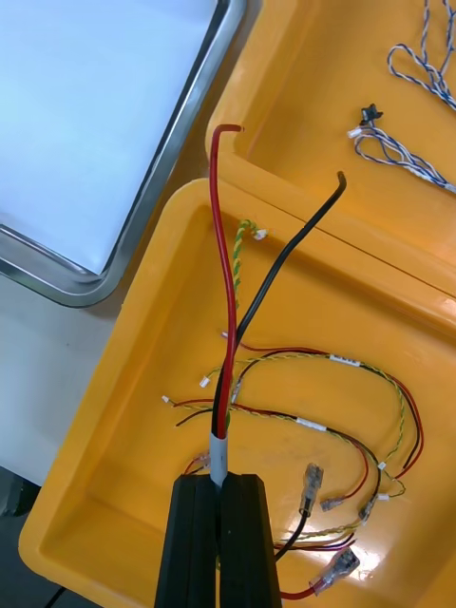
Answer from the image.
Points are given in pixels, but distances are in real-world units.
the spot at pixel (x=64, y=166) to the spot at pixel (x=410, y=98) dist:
25cm
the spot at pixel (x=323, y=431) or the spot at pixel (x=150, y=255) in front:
the spot at pixel (x=150, y=255)
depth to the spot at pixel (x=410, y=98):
25cm
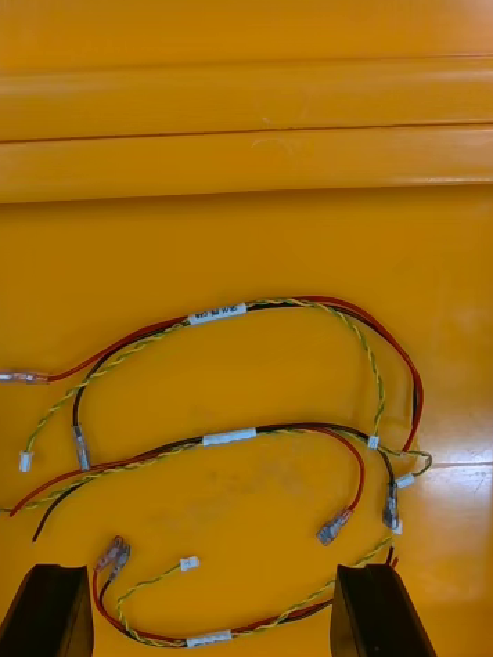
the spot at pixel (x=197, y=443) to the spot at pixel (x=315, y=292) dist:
9cm
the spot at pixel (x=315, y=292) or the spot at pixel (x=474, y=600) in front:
the spot at pixel (x=315, y=292)
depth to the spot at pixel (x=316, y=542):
27cm
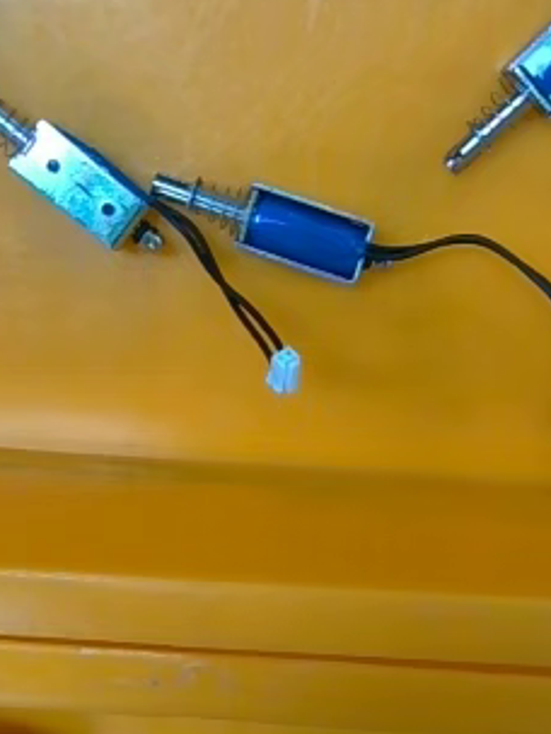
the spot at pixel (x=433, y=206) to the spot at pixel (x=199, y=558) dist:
10cm
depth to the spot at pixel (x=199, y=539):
20cm
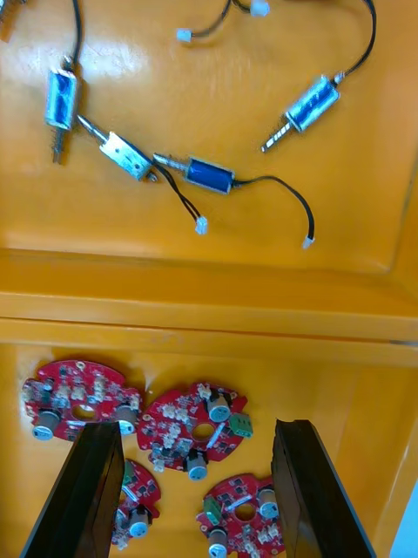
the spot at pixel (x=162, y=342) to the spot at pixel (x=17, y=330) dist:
8cm
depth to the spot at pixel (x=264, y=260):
24cm
